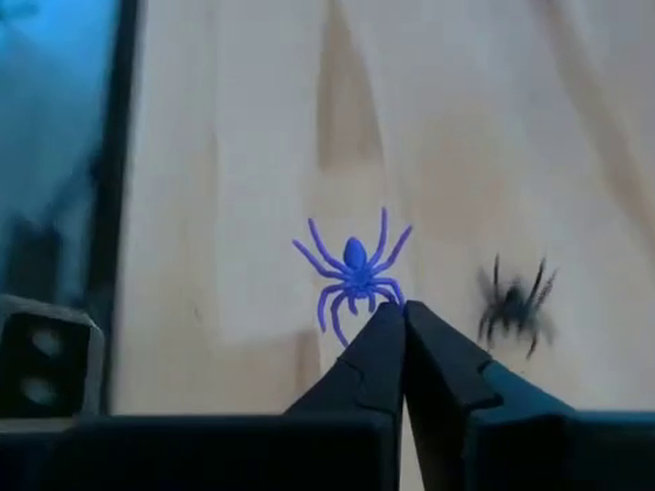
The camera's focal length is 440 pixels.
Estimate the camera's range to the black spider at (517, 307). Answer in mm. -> about 153 mm
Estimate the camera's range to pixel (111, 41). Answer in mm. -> about 284 mm
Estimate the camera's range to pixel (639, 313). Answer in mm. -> about 140 mm
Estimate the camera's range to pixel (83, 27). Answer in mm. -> about 298 mm
